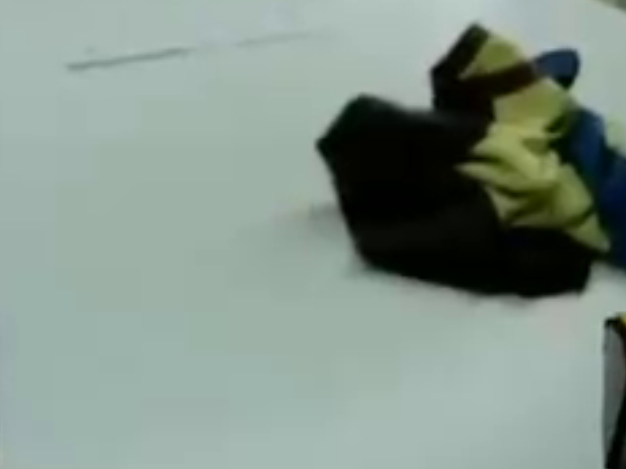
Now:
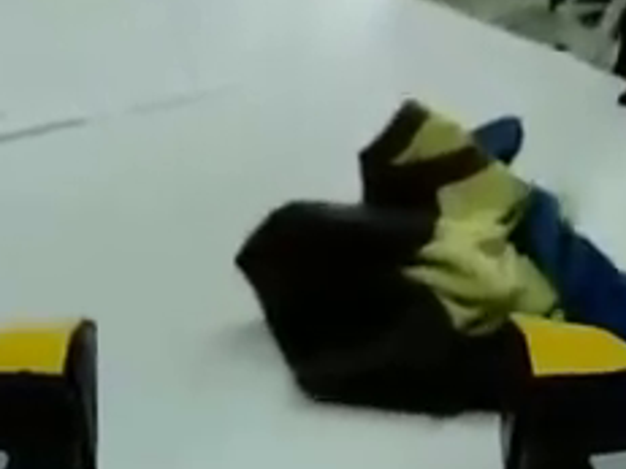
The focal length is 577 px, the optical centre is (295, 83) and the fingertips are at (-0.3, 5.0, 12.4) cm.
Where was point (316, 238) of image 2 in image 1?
[383, 129]
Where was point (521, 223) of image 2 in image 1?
[566, 135]
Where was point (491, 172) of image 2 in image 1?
[542, 87]
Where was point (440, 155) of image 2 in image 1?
[497, 71]
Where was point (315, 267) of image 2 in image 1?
[380, 154]
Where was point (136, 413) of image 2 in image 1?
[207, 289]
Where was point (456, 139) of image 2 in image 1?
[512, 57]
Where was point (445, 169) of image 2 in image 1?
[501, 82]
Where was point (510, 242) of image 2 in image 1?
[554, 148]
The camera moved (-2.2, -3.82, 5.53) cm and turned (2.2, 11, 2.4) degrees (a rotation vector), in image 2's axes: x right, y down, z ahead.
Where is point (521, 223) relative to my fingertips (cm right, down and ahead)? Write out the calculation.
In image 1: (566, 135)
Lens distortion: too large to triangulate
Depth by eye ~ 29.7 cm
Right of the camera ~ 12.6 cm
Down from the camera ~ 7.8 cm
From the fingertips = (right, down, depth) - fingertips = (12.6, 7.8, 29.7) - (-0.3, 5.0, 12.4) = (12.9, 2.8, 17.3) cm
If I closed now, would that point be between the fingertips? no
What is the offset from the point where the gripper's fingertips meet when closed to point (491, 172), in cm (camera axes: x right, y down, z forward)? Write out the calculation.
In image 1: (542, 87)
Lens distortion: too large to triangulate
Depth by eye ~ 30.1 cm
Right of the camera ~ 10.8 cm
Down from the camera ~ 4.9 cm
From the fingertips = (right, down, depth) - fingertips = (10.8, 4.9, 30.1) - (-0.3, 5.0, 12.4) = (11.1, -0.1, 17.7) cm
If I closed now, would that point be between the fingertips? no
